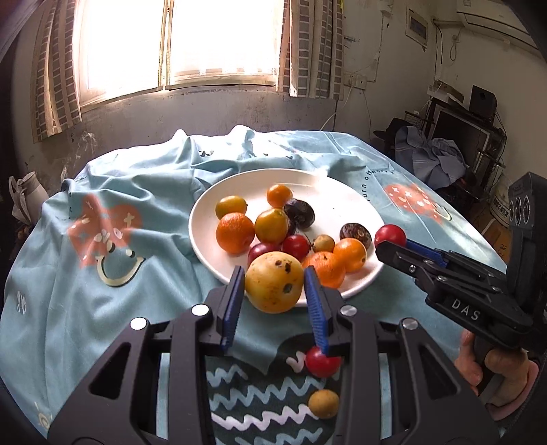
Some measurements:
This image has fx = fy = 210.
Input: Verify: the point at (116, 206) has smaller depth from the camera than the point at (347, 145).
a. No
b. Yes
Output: b
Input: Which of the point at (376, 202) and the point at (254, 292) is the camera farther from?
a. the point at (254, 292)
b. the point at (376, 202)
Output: b
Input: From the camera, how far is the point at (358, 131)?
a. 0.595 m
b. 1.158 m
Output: b
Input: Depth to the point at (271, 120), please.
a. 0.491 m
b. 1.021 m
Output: b
